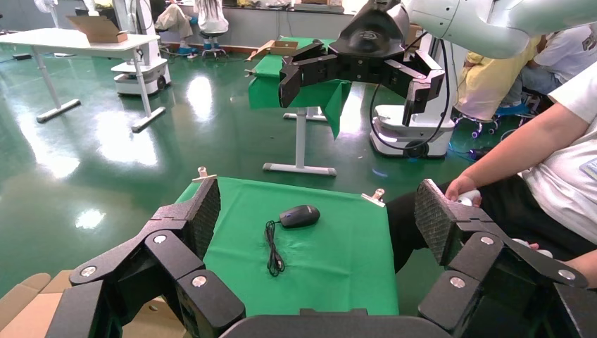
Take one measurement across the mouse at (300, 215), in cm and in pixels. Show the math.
Actual size ≈ 10.1 cm
Edges: (280, 220), (319, 212)
Size in pixels = √((319 − 280)² + (220 − 212)²) = 40 px
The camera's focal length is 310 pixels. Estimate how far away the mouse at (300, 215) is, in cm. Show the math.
Distance = focal length × actual size / size in pixels = 310 × 10.1 / 40 = 78.3 cm
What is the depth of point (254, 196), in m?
0.866
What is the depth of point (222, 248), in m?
0.708
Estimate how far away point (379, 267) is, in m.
0.688
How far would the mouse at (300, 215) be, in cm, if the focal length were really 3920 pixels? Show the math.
Distance = focal length × actual size / size in pixels = 3920 × 10.1 / 40 = 989.8 cm
